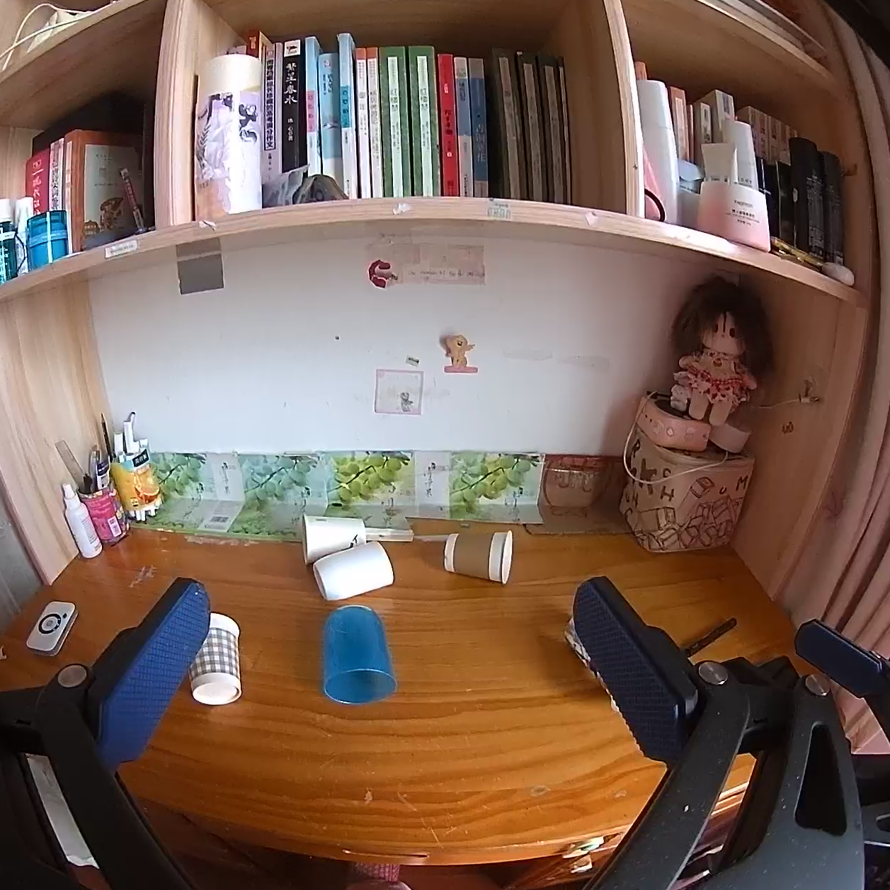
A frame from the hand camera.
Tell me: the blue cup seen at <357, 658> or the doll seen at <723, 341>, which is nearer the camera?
the blue cup
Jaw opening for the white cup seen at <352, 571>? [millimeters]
about 59 mm
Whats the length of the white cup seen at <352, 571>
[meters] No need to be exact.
about 0.09 m
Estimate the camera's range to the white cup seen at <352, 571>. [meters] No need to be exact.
about 0.52 m
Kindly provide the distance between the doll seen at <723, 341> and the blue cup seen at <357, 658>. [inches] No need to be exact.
about 25 in
